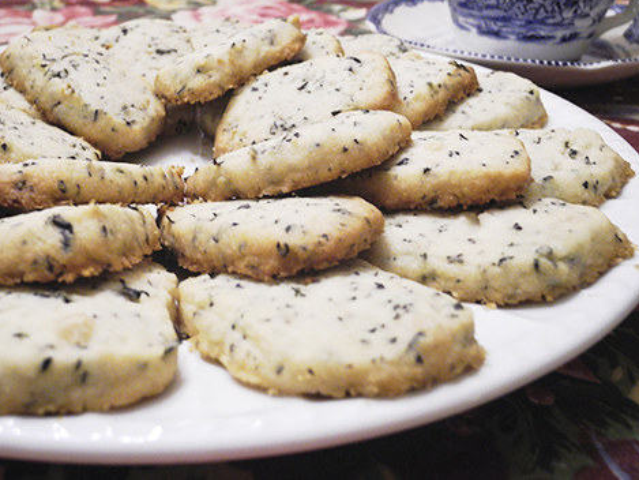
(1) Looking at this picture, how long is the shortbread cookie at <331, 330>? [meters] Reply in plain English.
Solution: Roughly 0.06 meters at its longest.
